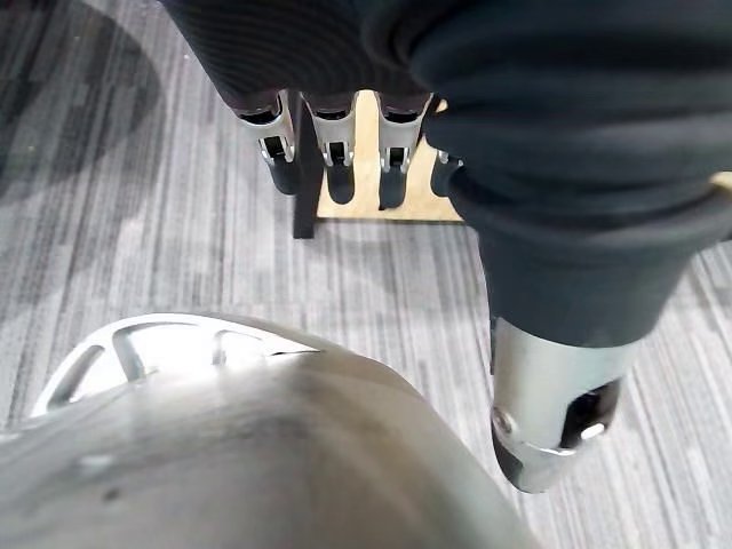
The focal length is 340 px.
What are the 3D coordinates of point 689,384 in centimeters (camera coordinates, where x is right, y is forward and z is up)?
(67.2, 74.1, -21.3)

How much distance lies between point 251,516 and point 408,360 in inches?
22.74

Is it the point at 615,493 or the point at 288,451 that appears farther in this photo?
the point at 615,493

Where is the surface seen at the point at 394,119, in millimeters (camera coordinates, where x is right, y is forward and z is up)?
(7, 136, 65)

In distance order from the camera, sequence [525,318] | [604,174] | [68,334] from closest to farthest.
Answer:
[604,174], [525,318], [68,334]

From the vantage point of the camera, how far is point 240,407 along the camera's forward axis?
0.159m

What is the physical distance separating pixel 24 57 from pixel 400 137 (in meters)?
1.063

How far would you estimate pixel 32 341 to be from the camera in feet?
1.837

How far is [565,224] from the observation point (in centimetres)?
6.0

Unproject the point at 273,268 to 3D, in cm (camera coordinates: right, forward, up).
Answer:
(-20.0, 67.8, 3.4)

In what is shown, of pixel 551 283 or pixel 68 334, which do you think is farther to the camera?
pixel 68 334

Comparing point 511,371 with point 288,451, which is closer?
point 511,371

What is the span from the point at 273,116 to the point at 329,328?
0.558 m

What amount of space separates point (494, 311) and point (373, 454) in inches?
3.58

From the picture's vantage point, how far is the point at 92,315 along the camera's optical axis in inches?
23.21

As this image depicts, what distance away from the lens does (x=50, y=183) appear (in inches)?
25.56

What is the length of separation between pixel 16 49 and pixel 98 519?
1115 millimetres

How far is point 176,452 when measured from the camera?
0.131 meters

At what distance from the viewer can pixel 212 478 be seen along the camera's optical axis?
0.119 metres

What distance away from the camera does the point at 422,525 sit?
4.69 inches

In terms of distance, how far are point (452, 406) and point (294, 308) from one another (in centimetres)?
35.4

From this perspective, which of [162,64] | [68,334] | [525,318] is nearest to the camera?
[525,318]

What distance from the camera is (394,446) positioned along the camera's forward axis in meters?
0.150
